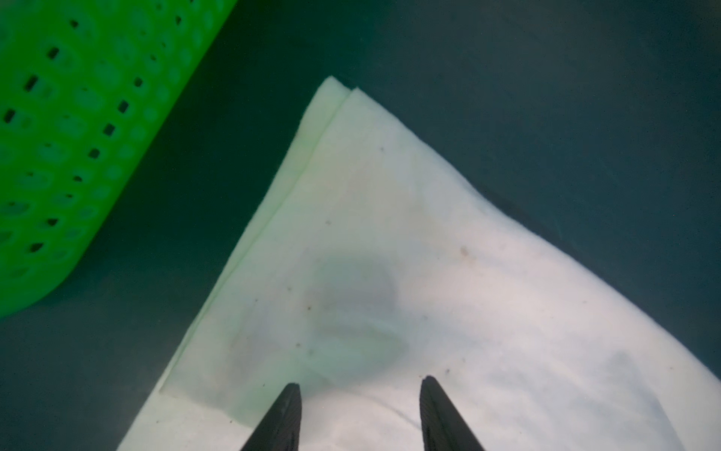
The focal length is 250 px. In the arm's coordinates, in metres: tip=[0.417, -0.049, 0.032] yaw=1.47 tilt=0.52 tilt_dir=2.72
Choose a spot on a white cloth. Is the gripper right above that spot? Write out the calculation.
White cloth: at (381, 282)
Spot straight below the gripper: (345, 356)
Offset right in the image ~ 0.017 m
Offset up in the image ~ 0.032 m
Image right, in the arm's axes = (cos(yaw), sin(yaw)) = (cos(1.47), sin(1.47)) = (0.101, 0.995)
Image up, in the arm's axes = (-sin(yaw), cos(yaw)) = (-0.995, 0.101)
Move = offset right * image right + offset up * image up = 0.017 * (0.101, 0.995) + 0.032 * (-0.995, 0.101) = (-0.030, 0.020) m
New position = tip + move = (0.417, -0.049) + (-0.030, 0.020) = (0.387, -0.029) m
Length of the move = sqrt((-0.030)**2 + 0.020**2) = 0.036 m
Lined up (within 0.02 m)? 0.036 >= 0.02, so no
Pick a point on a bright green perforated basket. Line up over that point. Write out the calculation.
Bright green perforated basket: at (98, 61)
Spot straight below the gripper: (345, 356)
Offset right in the image ~ -0.071 m
Offset up in the image ~ 0.094 m
Image right, in the arm's axes = (cos(yaw), sin(yaw)) = (cos(1.47), sin(1.47)) = (0.101, 0.995)
Image up, in the arm's axes = (-sin(yaw), cos(yaw)) = (-0.995, 0.101)
Move = offset right * image right + offset up * image up = -0.071 * (0.101, 0.995) + 0.094 * (-0.995, 0.101) = (-0.101, -0.061) m
New position = tip + move = (0.417, -0.049) + (-0.101, -0.061) = (0.316, -0.110) m
Length of the move = sqrt((-0.101)**2 + (-0.061)**2) = 0.118 m
Lined up before moving (within 0.02 m)? 0.118 >= 0.02, so no
